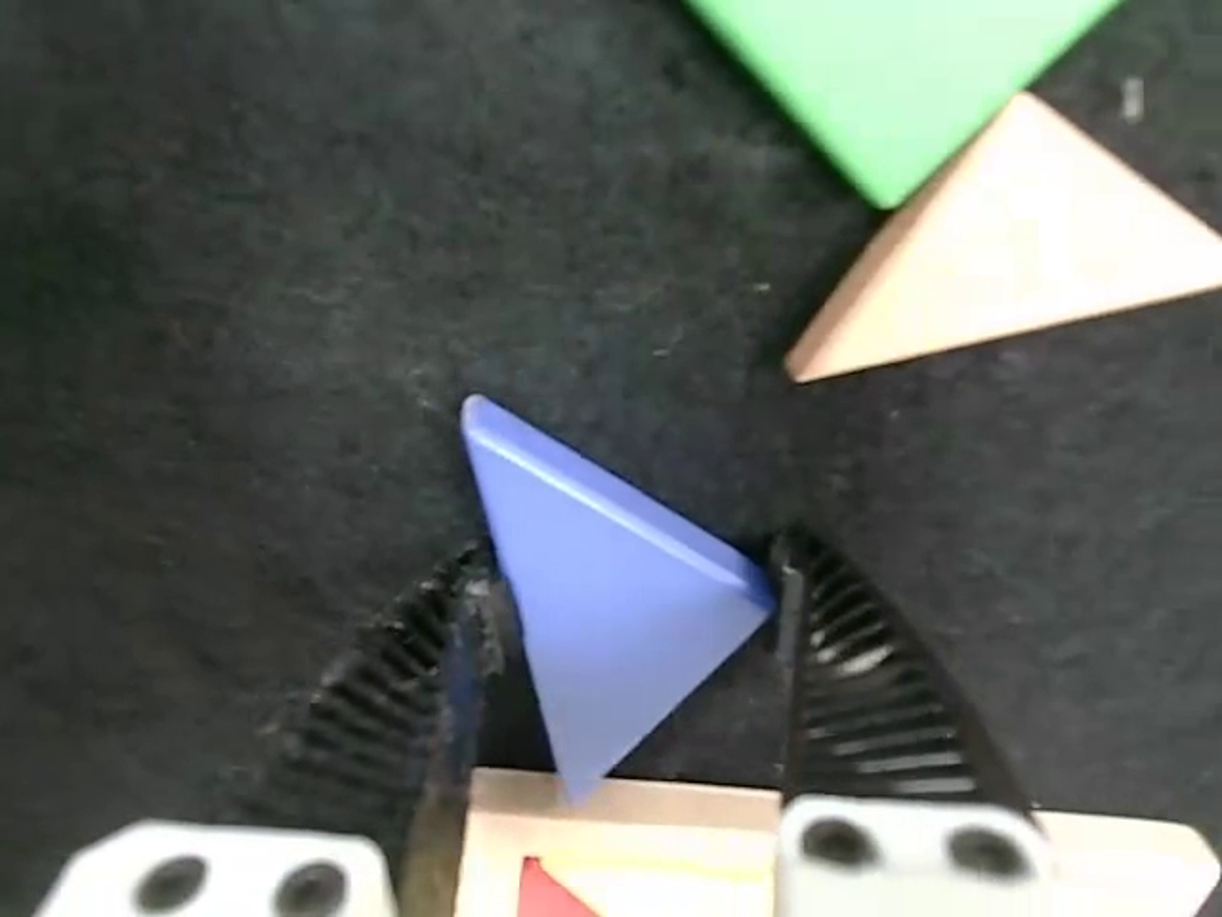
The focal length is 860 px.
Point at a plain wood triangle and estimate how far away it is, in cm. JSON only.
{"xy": [1022, 237], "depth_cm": 9.8}
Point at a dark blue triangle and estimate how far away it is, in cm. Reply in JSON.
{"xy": [600, 574], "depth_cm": 12.4}
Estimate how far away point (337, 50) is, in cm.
9.6
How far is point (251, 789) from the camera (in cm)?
8.4
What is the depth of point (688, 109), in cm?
10.0
